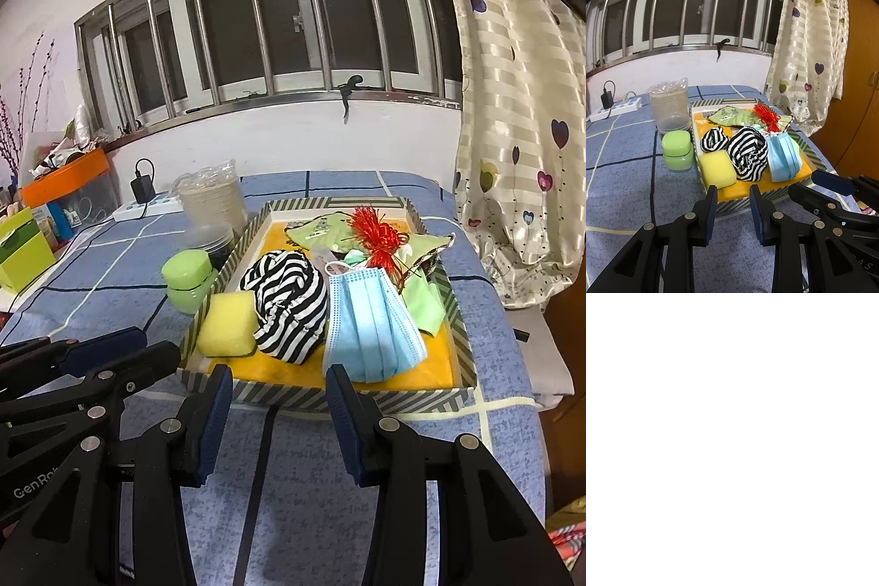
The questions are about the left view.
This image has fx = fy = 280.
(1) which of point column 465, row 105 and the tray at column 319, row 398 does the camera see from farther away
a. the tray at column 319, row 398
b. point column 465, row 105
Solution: b. point column 465, row 105
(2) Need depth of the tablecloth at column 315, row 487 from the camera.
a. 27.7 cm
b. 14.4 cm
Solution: b. 14.4 cm
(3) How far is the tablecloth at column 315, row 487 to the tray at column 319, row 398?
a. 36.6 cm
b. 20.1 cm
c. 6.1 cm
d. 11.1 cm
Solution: c. 6.1 cm
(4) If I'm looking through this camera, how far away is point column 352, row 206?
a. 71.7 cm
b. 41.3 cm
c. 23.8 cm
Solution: b. 41.3 cm
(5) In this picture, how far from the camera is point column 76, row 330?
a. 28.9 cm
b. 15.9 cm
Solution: a. 28.9 cm
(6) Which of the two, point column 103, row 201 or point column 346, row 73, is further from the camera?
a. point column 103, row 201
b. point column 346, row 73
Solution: a. point column 103, row 201
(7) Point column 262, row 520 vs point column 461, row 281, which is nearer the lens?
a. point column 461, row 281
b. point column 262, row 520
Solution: b. point column 262, row 520
